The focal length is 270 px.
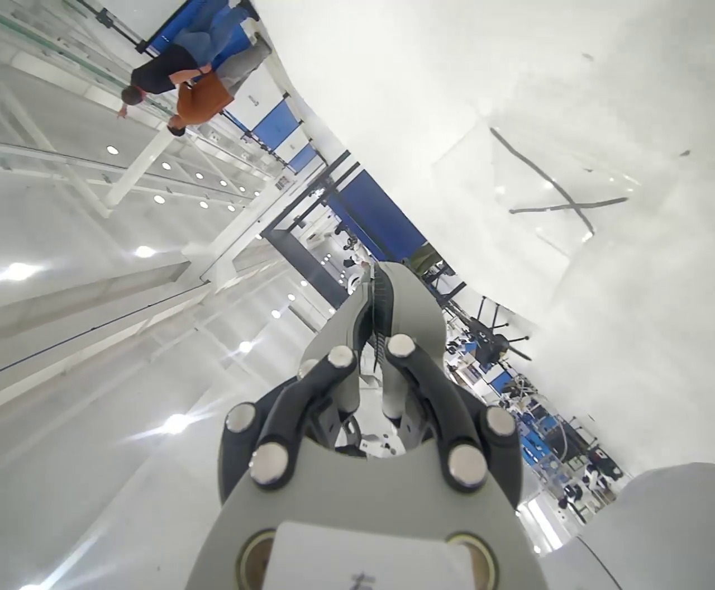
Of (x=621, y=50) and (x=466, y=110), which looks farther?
(x=466, y=110)

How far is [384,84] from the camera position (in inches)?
9.51

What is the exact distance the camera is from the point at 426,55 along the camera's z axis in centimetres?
16.7

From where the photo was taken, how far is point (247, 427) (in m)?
0.070

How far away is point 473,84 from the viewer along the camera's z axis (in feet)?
0.504

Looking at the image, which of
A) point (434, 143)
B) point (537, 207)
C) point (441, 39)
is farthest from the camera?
point (434, 143)

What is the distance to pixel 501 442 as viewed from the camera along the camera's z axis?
0.066 meters

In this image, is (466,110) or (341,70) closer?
(466,110)

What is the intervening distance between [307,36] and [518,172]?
0.294 meters

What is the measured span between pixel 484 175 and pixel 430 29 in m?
0.110

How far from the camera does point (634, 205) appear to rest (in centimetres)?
12.2

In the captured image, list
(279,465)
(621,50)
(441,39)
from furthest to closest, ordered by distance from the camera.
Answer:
(441,39)
(621,50)
(279,465)

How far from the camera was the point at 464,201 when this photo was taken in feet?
0.948

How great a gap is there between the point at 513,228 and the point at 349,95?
0.853 feet

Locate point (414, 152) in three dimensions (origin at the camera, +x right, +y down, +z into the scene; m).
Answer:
(0.053, -0.148, 0.303)

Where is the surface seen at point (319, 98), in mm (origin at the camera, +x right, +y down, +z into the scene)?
(-86, -320, 452)

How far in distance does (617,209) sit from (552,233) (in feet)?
0.218

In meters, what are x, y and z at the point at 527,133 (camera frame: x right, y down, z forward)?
(0.089, -0.083, 0.148)

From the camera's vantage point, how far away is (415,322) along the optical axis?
108mm

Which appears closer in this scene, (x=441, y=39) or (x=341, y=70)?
(x=441, y=39)

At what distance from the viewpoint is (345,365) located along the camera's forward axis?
8.6cm

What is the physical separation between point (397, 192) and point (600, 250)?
38.8 cm
